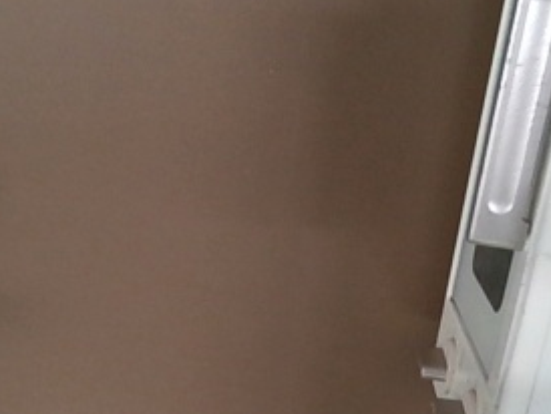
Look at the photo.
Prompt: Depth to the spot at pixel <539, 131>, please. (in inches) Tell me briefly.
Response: The depth is 14.0 inches.

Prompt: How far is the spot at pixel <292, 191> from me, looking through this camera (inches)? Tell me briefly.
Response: Roughly 22.1 inches from the viewpoint.

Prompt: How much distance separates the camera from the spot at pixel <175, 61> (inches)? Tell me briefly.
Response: Depth: 21.4 inches.

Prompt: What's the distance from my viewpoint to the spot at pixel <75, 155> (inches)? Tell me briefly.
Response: It's roughly 22.1 inches from the lens.

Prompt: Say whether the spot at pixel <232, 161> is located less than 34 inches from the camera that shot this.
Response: yes

